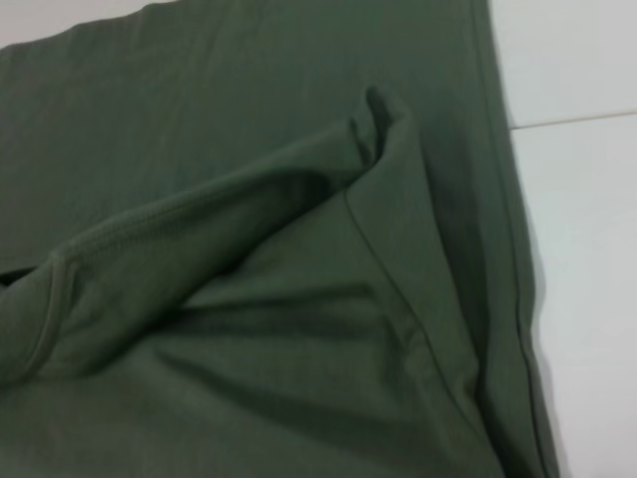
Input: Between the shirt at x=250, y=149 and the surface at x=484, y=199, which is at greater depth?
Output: the shirt at x=250, y=149
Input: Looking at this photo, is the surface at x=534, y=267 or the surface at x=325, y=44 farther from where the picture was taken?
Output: My answer is the surface at x=325, y=44.
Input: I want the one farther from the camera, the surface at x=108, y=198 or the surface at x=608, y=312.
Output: The surface at x=108, y=198, by depth.
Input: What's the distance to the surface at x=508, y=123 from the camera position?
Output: I'd say 11.9 inches.
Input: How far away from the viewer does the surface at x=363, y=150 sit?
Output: Approximately 12.5 inches.
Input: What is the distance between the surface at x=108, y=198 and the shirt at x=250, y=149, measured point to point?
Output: 3.6 inches
